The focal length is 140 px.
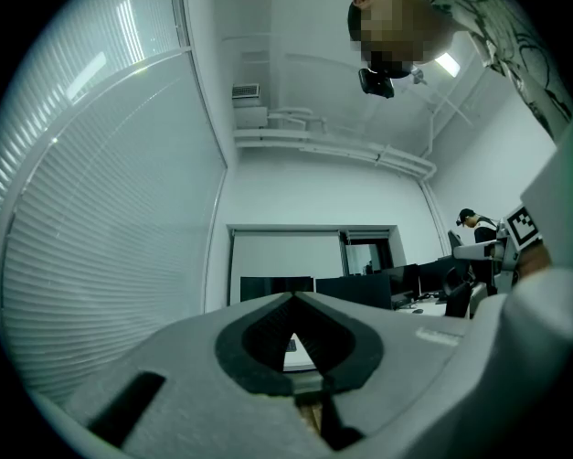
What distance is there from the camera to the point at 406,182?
1921 mm

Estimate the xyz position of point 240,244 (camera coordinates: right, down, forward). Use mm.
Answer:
(-519, 173, 1522)

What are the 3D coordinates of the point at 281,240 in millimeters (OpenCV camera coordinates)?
(-63, 131, 1566)

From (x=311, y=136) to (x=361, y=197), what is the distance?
1011 mm

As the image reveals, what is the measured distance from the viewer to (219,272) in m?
1.27

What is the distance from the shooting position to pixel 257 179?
5.555 ft

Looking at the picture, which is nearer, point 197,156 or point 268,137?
point 197,156

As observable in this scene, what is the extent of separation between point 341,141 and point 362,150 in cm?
41.6

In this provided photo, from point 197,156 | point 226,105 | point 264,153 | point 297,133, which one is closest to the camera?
point 197,156

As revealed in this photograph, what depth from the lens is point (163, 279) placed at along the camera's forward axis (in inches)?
22.78

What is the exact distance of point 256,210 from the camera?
4.986 feet

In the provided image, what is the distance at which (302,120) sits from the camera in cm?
148.8

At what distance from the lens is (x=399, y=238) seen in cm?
151.8

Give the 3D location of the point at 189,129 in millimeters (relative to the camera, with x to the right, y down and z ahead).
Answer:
(-645, -663, 683)

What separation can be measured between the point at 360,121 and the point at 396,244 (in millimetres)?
1981

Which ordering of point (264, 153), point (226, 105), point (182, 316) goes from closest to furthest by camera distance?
point (182, 316)
point (226, 105)
point (264, 153)

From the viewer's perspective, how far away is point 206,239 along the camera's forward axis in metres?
1.08

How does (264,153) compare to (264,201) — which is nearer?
(264,201)

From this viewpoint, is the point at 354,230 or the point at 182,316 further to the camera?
the point at 354,230

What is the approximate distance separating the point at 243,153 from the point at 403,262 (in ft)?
8.88

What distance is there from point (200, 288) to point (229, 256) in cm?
62.6

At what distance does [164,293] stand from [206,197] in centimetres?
79.2

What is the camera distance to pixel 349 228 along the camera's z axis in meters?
1.60
